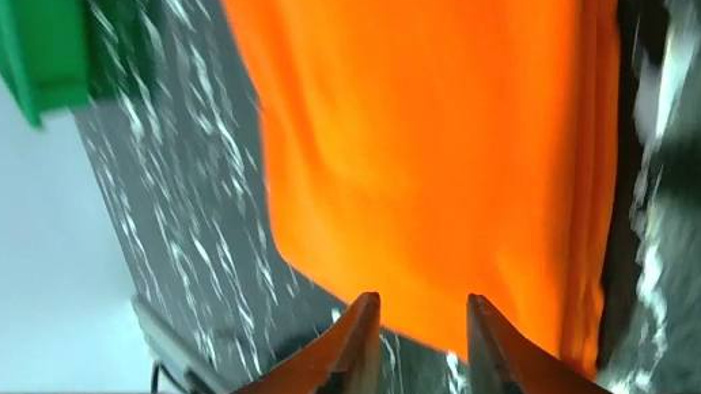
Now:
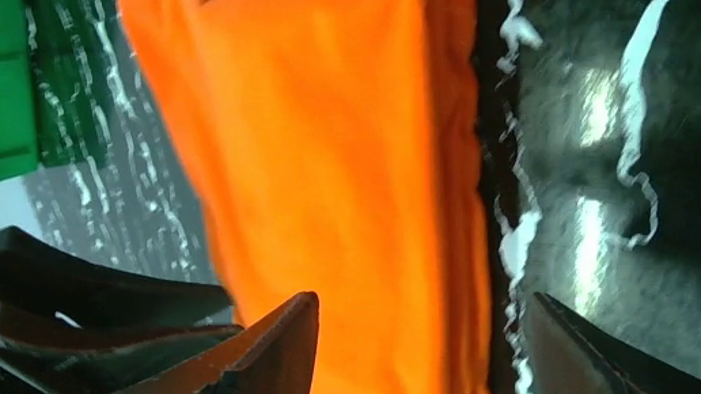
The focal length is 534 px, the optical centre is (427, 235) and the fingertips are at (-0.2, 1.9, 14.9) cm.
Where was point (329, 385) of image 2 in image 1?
[406, 292]
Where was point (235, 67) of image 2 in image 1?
out of view
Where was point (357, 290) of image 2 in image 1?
[450, 162]
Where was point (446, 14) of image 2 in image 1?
out of view
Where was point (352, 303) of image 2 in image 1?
[441, 181]
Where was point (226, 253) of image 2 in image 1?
[289, 149]
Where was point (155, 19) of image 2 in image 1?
out of view
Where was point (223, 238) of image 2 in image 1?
[287, 129]
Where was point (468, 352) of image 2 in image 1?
[586, 234]
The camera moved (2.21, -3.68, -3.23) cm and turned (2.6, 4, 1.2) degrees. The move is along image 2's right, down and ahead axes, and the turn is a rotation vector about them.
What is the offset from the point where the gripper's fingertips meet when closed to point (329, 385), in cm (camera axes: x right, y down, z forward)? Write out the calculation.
Same point in image 1: (406, 292)
Lens distortion: small
With the camera's turn undone = (406, 292) rotated by (-2.6, -4, -1.2) degrees = (370, 318)
Disparity in y = 318 − 385 = -67 px
Pixels from centre = 318 − 235 = 83 px
Depth = (focal length × move down − pixels from centre × move ahead) / disparity = (534 × (-3.68) − 83 × (-3.23)) / (-67) = (-1965.12 − (-268.09)) / (-67) = -1697.03 / (-67) = 25.3 cm
Right of the camera = (x − centre x) × depth / focal length = (329 − 427) × 25.3 / 534 = -4.6 cm
Down from the camera = (y − centre y) × depth / focal length = (385 − 235) × 25.3 / 534 = 7.1 cm
Offset = (right, down, depth) − fingertips = (-4.6, 7.1, 25.3) − (-0.2, 1.9, 14.9) = (-4.4, 5.2, 10.4) cm
Would the fingertips close on that exact spot? no
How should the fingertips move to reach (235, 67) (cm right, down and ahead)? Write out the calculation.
Same point in image 1: out of view, so can't triangulate
Estimated depth ≈ 18.9 cm
Right of the camera = (x − centre x) × depth / focal length = (235 − 427) × 18.9 / 534 = -6.8 cm
Down from the camera = (y − centre y) × depth / focal length = (67 − 235) × 18.9 / 534 = -5.9 cm
Offset = (right, down, depth) − fingertips = (-6.8, -5.9, 18.9) − (-0.2, 1.9, 14.9) = (-6.6, -7.8, 4.0) cm
Would the fingertips close on that exact spot? no
